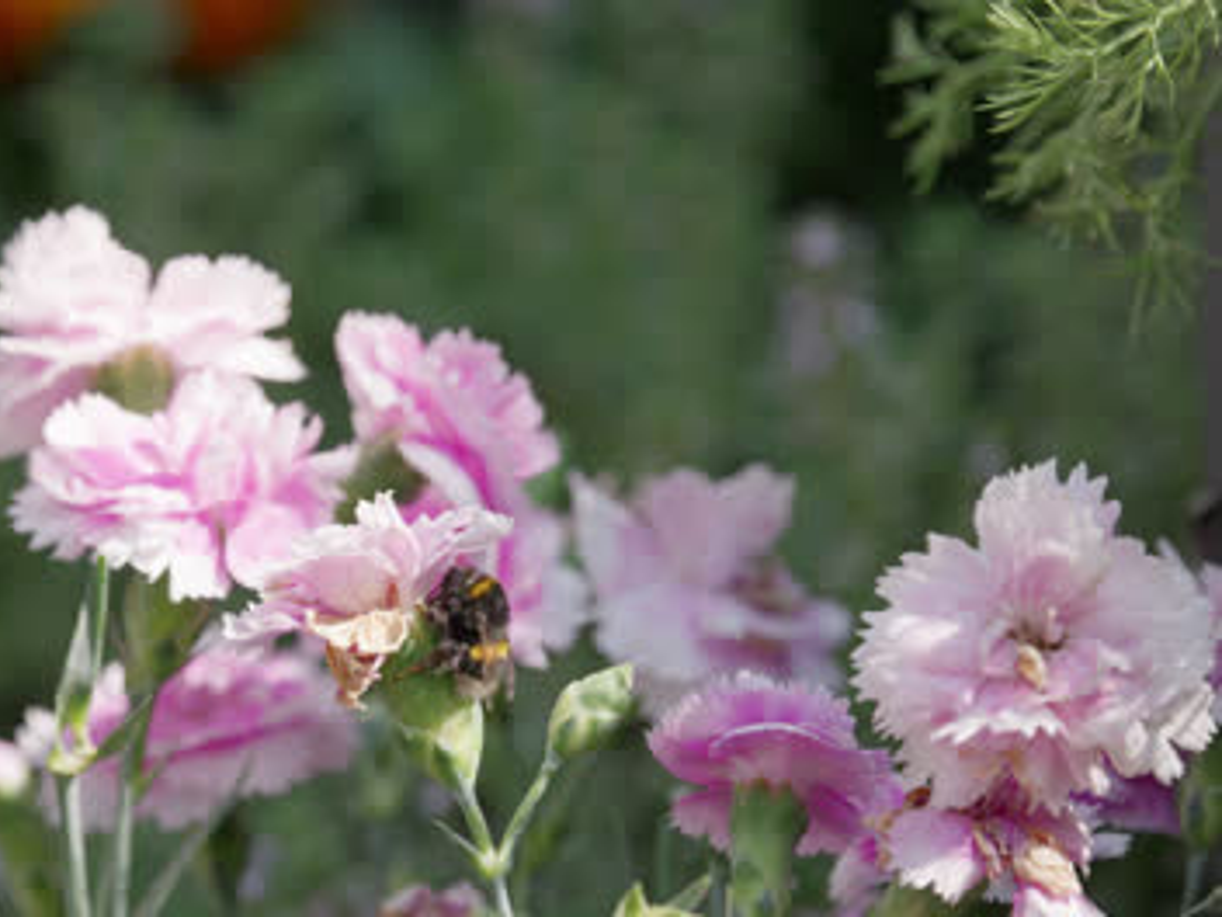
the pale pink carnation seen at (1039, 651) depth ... 0.33 m
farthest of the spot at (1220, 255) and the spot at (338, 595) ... The spot at (1220, 255)
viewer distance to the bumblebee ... 0.36 m
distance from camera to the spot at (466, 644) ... 0.36 m
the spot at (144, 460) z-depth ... 0.37 m
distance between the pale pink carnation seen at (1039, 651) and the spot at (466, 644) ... 0.07 m
